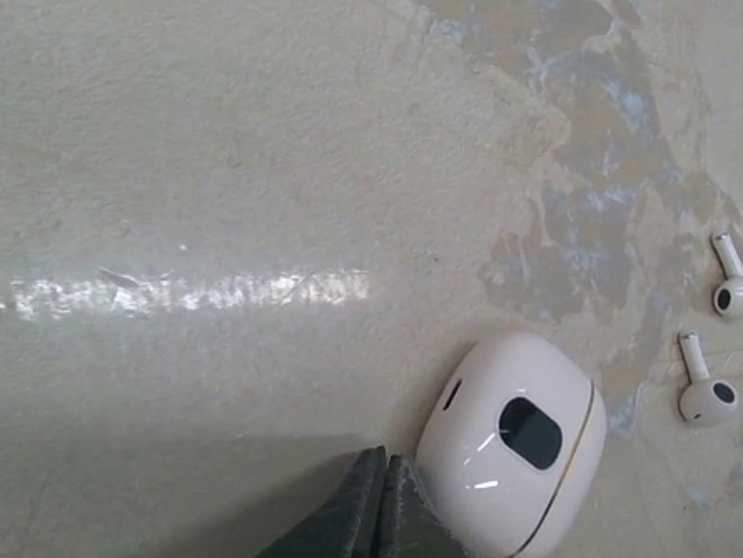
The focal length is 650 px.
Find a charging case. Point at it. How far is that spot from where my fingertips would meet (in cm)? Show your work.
Where the fingertips would meet: at (385, 473), depth: about 14.8 cm
Charging case: at (513, 443), depth: about 14.5 cm
Forward = object depth - fingertip depth = 14.5 - 14.8 = -0.3 cm
Right of the fingertips: about 2.9 cm
Down from the fingertips: about -0.7 cm
Total distance = sqrt(forward^2 + right^2 + down^2) = sqrt((-0.3)^2 + 2.9^2 + (-0.7)^2) = 3.0 cm
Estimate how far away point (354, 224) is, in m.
0.154
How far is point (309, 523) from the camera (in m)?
0.099
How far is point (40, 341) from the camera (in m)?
0.118
